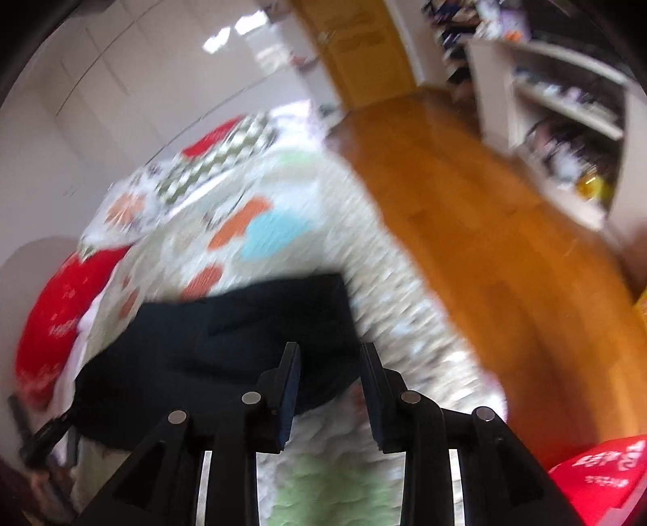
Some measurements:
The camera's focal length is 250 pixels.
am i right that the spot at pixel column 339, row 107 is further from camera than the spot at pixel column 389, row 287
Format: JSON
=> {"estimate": true}
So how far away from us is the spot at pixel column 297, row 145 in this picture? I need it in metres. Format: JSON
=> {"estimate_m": 0.571}
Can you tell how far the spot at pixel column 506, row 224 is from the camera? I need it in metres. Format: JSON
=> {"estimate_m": 0.733}
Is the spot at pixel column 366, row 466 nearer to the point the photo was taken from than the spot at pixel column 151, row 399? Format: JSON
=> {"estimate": true}
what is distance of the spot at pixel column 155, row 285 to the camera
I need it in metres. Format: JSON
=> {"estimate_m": 0.396}
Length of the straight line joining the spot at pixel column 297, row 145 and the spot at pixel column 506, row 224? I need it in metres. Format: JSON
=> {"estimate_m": 0.781}
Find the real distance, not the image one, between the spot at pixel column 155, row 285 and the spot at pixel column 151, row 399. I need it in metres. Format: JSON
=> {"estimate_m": 0.264}
